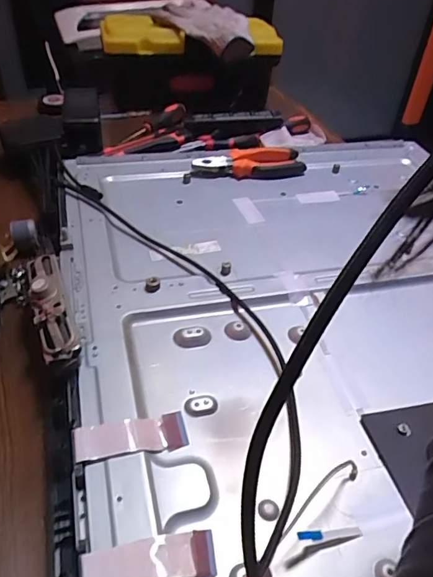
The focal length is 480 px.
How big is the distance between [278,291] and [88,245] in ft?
0.670

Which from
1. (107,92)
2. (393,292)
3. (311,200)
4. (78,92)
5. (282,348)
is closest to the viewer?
(282,348)

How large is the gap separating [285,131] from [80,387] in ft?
1.784

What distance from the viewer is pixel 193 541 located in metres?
0.292

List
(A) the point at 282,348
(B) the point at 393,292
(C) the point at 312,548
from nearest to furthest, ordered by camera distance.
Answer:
1. (C) the point at 312,548
2. (A) the point at 282,348
3. (B) the point at 393,292

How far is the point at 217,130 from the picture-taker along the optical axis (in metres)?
0.745

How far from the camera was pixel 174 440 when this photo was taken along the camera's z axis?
352 millimetres

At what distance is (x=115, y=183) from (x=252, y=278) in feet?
0.774

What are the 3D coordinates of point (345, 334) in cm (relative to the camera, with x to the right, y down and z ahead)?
(12.6, 4.5, 46.9)

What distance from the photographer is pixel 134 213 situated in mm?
554

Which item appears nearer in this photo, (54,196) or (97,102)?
(54,196)

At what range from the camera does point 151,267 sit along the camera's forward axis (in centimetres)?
49.6

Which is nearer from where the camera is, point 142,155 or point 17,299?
point 17,299

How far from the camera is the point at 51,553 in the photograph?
0.302 m

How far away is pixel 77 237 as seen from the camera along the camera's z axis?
0.513m

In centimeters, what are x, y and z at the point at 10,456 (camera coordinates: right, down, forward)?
(-15.3, 12.5, 35.5)

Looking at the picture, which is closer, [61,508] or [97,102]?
[61,508]

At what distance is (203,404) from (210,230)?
235 millimetres

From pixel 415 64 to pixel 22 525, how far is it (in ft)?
8.070

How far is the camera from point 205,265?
505mm

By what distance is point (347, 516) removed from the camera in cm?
32.4

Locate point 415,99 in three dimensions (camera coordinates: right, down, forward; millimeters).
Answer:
(882, -838, 2132)

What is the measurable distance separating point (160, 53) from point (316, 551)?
732 mm
